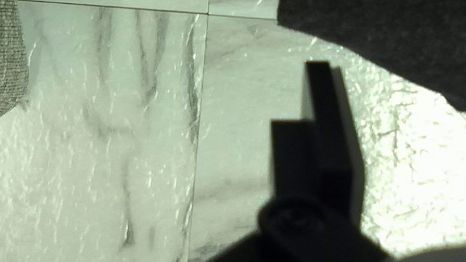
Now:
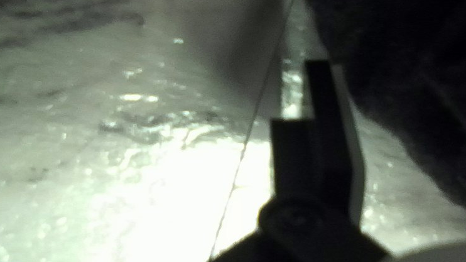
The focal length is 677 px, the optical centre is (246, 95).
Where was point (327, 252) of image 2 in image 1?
on the gripper
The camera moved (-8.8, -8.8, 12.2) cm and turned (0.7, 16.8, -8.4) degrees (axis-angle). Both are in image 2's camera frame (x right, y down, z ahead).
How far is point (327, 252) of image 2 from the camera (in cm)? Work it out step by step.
In image 1: it moves with the camera, so can't triangulate
Estimated depth ≈ 9.6 cm
